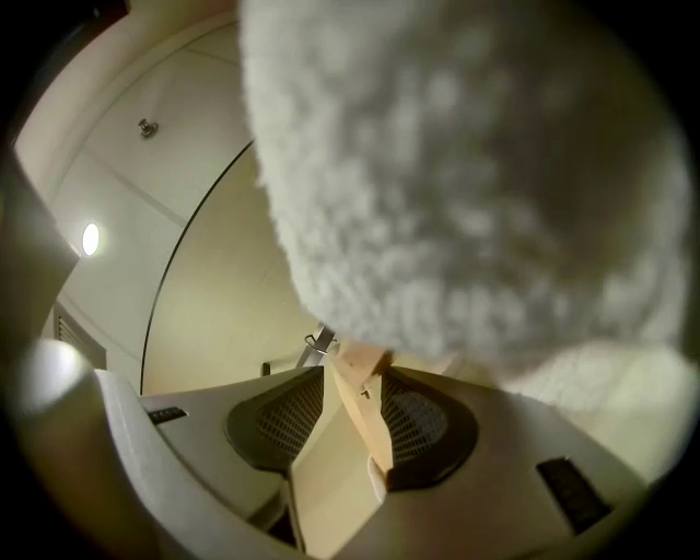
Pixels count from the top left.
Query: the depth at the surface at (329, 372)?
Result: 47.1 centimetres.
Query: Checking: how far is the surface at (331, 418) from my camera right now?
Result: 48.3 centimetres.
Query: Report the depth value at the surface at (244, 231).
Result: 35.3 centimetres.
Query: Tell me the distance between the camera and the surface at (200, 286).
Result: 31.7 centimetres.
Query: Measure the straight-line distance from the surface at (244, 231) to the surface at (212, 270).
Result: 12.3 centimetres.
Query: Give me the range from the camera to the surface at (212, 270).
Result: 32.8 centimetres.
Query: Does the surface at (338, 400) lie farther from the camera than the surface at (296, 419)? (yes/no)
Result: Yes.
